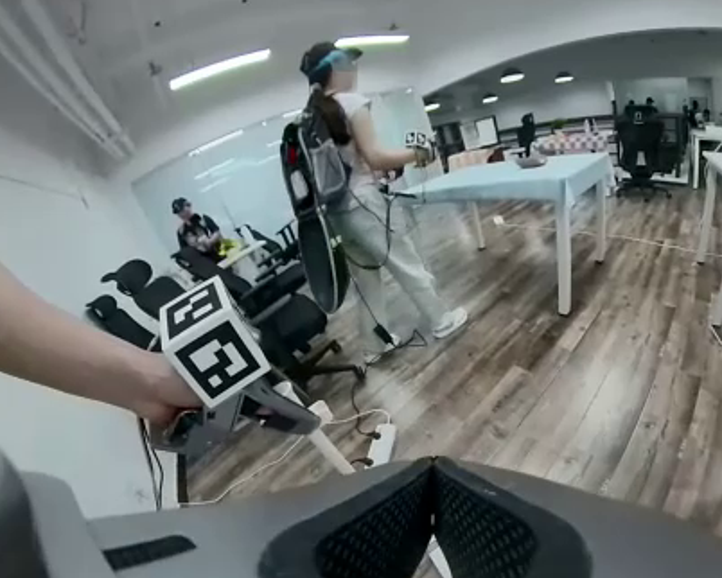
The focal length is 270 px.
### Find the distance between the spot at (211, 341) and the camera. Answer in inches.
8.4in

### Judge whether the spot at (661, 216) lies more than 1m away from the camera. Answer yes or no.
yes

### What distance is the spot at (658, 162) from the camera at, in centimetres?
162.6cm

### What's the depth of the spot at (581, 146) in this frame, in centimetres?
233.1cm

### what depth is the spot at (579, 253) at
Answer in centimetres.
162.0cm

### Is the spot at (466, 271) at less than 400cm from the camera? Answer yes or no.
yes

